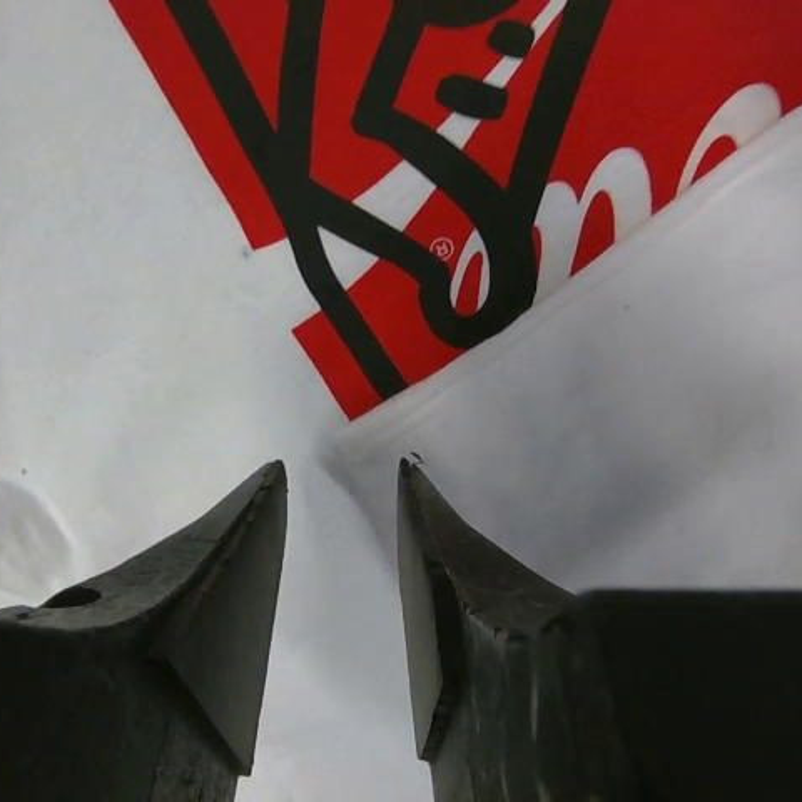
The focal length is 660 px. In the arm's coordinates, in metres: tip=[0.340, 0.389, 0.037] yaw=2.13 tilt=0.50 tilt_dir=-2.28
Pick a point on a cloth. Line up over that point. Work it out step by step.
Cloth: at (76, 341)
Going straight down, the gripper lands at: (352, 445)
Error right in the image: about -0.071 m
Error up in the image: about 0.024 m
Image right, in the arm's axes = (cos(yaw), sin(yaw)) = (cos(2.13), sin(2.13)) = (-0.531, 0.848)
Image up, in the arm's axes = (-sin(yaw), cos(yaw)) = (-0.848, -0.531)
Move = error right * image right + error up * image up = -0.071 * (-0.531, 0.848) + 0.024 * (-0.848, -0.531) = (0.017, -0.073) m
Target = tip + move = (0.340, 0.389) + (0.017, -0.073) = (0.357, 0.316) m
Length of the move = sqrt(0.017^2 + (-0.073)^2) = 0.075 m
Already lined up (within 0.02 m)? 0.075 >= 0.02, so no
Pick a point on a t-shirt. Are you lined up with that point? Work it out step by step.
T-shirt: at (146, 243)
Going straight down, the gripper lands at: (352, 445)
Error right in the image: about -0.048 m
Error up in the image: about 0.049 m
Image right, in the arm's axes = (cos(yaw), sin(yaw)) = (cos(2.13), sin(2.13)) = (-0.531, 0.848)
Image up, in the arm's axes = (-sin(yaw), cos(yaw)) = (-0.848, -0.531)
Move = error right * image right + error up * image up = -0.048 * (-0.531, 0.848) + 0.049 * (-0.848, -0.531) = (-0.016, -0.067) m
Target = tip + move = (0.340, 0.389) + (-0.016, -0.067) = (0.324, 0.322) m
Length of the move = sqrt((-0.016)^2 + (-0.067)^2) = 0.069 m
Lined up (within 0.02 m)? 0.069 >= 0.02, so no
